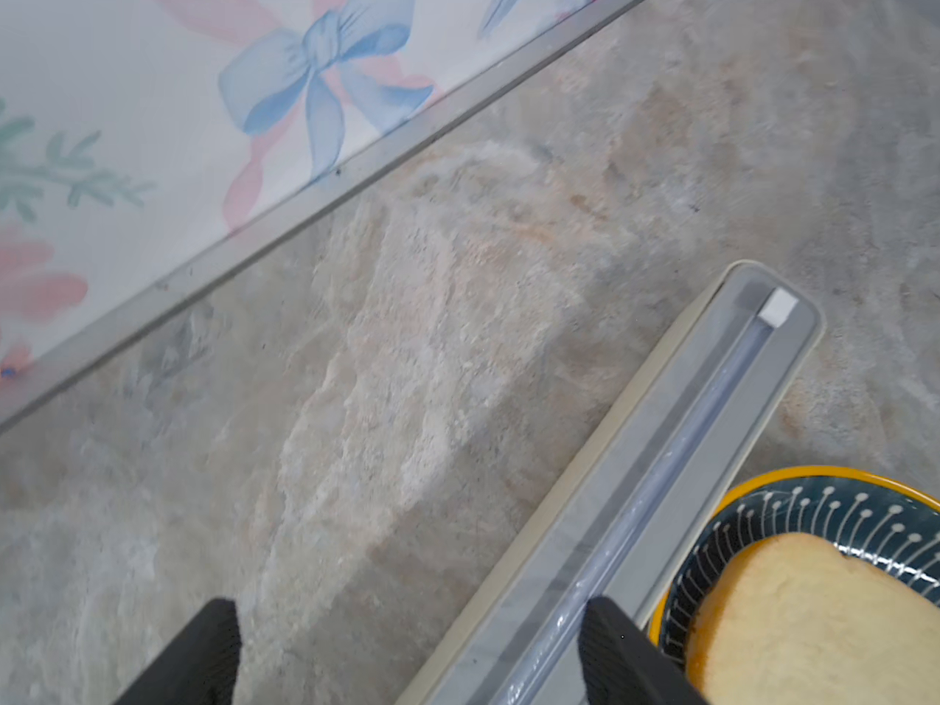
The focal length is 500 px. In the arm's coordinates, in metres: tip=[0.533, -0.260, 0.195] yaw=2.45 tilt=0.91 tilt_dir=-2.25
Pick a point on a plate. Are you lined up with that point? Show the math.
Plate: pixel (892, 528)
Spot straight below the gripper: (418, 598)
Error right in the picture ≈ 0.236 m
Error up in the picture ≈ 0.028 m
Picture right, in the arm's axes = (cos(yaw), sin(yaw)) = (cos(2.45), sin(2.45)) = (-0.770, 0.638)
Picture up, in the arm's axes = (-sin(yaw), cos(yaw)) = (-0.638, -0.770)
Move = error right × picture right + error up × picture up = 0.236 × (-0.770, 0.638) + 0.028 × (-0.638, -0.770) = (-0.200, 0.129) m
Goal = tip + move = (0.533, -0.260) + (-0.200, 0.129) = (0.333, -0.131) m
Length of the move = √((-0.200)² + 0.129²) = 0.238 m
Lined up (within 0.02 m)? 0.238 ≥ 0.02, so no
